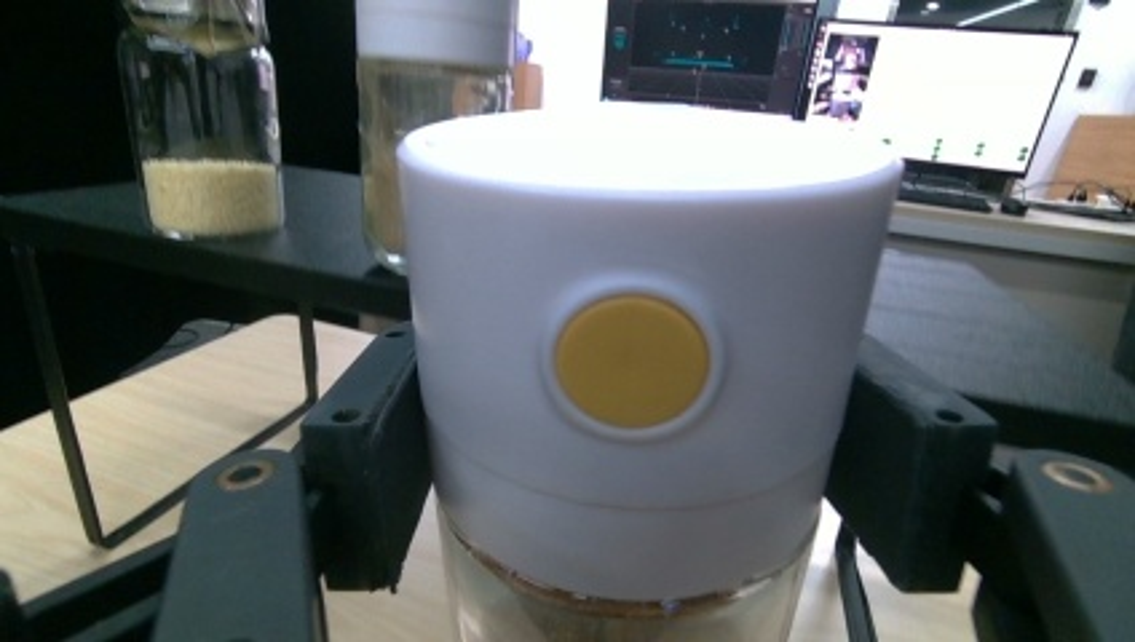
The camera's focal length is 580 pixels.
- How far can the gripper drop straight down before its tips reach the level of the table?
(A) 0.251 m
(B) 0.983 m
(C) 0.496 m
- (A)
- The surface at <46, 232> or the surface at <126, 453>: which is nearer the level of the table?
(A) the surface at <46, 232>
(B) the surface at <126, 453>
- (B)
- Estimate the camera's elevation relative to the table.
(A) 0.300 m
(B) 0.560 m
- (A)
